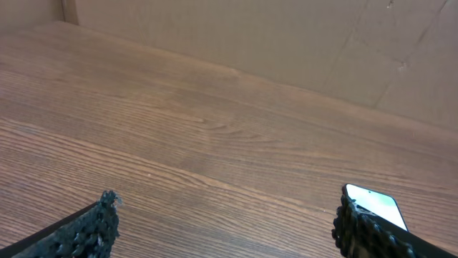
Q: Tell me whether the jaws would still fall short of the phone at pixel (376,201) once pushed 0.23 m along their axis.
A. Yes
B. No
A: B.
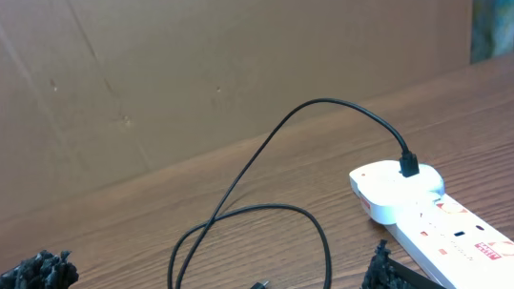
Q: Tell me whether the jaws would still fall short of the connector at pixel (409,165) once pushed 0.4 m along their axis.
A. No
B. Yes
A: A.
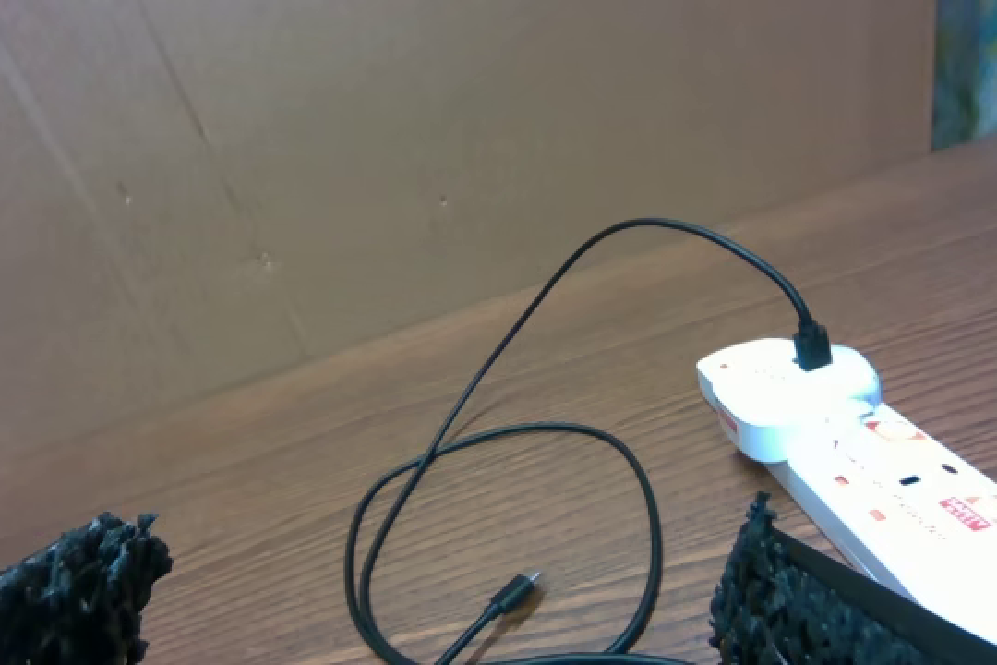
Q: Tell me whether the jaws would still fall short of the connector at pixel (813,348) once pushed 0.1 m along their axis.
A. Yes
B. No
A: A.
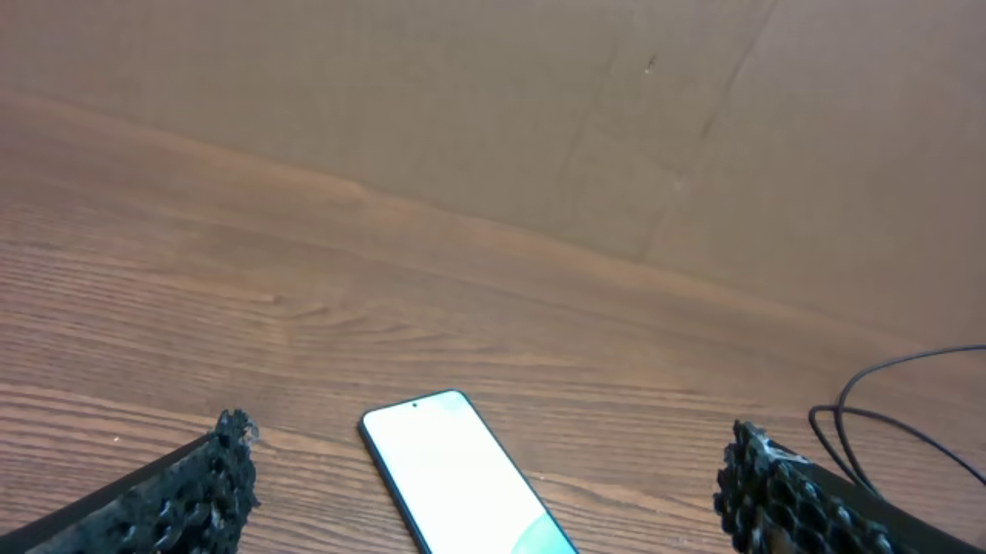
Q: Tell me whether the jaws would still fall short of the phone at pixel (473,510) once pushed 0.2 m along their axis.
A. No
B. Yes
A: A.
